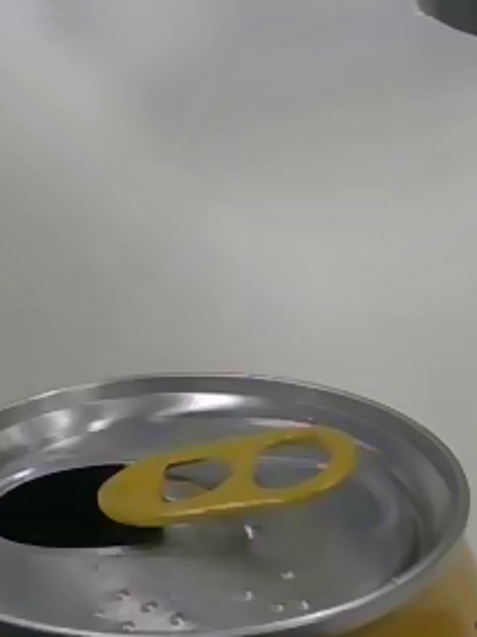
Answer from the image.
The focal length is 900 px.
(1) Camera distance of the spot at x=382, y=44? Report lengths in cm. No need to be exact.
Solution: roughly 56 cm
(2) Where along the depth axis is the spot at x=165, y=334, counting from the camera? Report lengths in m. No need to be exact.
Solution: roughly 0.40 m
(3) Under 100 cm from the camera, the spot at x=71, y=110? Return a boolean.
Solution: true
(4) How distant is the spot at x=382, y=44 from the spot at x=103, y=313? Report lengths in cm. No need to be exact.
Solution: roughly 26 cm
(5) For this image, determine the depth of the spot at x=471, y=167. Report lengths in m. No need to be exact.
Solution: roughly 0.46 m
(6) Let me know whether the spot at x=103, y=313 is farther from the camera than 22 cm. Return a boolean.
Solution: true
